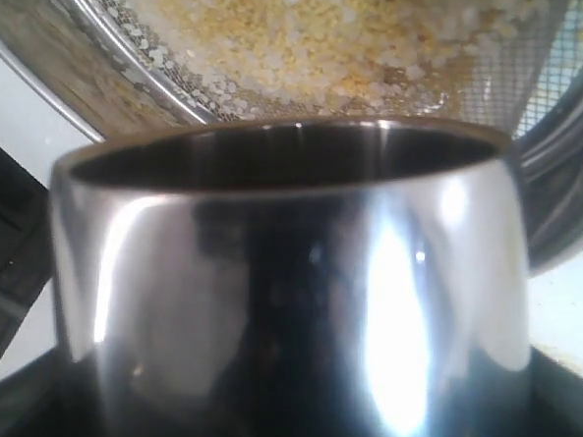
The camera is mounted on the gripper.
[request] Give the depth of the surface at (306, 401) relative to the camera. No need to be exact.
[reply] 6 centimetres
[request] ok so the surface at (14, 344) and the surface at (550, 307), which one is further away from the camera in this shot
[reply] the surface at (14, 344)
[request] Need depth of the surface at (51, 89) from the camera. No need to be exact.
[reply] 20 centimetres
